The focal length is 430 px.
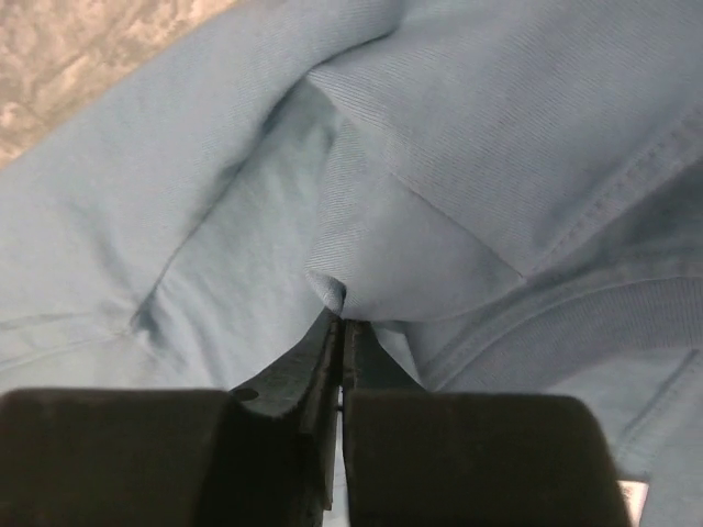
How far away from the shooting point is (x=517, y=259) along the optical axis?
0.123 metres

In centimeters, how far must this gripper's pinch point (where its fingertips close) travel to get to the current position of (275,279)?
3.4

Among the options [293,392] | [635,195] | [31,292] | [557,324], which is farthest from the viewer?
[31,292]

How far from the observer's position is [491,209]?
0.118 meters

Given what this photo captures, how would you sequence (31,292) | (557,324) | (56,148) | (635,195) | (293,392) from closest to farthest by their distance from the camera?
(293,392)
(635,195)
(557,324)
(56,148)
(31,292)

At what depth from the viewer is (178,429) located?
0.032 m

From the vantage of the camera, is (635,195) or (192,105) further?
(192,105)

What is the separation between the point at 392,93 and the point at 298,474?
91 mm

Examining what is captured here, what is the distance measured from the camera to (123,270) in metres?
0.189

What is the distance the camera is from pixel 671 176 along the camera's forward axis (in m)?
0.106

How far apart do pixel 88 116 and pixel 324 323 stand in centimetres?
12.3

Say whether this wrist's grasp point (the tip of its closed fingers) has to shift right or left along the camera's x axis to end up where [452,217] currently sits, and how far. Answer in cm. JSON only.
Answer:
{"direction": "right", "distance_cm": 3.1}

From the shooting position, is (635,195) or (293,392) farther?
(635,195)

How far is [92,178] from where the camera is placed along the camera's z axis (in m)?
0.172

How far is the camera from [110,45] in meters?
0.148

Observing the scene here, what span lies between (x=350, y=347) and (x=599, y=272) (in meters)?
0.076

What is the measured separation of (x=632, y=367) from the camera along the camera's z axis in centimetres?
13.0

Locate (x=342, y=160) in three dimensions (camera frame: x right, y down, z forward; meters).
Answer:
(-0.005, -0.030, 0.129)

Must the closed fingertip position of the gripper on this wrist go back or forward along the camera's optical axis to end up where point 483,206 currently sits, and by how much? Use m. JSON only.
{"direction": "back", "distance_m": 0.031}

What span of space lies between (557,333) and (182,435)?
0.124 meters

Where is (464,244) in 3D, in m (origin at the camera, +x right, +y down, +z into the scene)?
(0.030, -0.005, 0.126)

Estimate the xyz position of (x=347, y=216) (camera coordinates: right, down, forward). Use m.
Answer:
(-0.004, -0.013, 0.131)

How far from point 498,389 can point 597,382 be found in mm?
30

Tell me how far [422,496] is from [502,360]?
118 millimetres

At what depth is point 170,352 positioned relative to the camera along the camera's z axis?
20.3 centimetres

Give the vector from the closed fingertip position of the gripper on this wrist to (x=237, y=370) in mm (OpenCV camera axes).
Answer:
(-50, 31, 45)

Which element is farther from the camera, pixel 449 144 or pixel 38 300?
pixel 38 300
